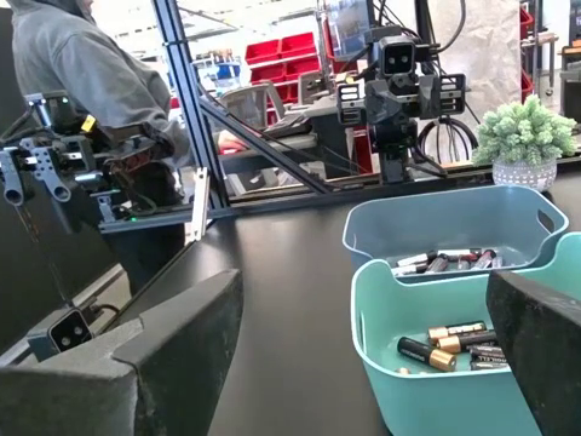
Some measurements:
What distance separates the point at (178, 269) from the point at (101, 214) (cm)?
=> 33.7 centimetres
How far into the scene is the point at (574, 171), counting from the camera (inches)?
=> 25.7 inches
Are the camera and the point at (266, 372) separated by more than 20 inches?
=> No
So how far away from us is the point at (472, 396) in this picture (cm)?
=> 20.1 centimetres
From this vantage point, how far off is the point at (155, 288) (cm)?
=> 55.0 centimetres
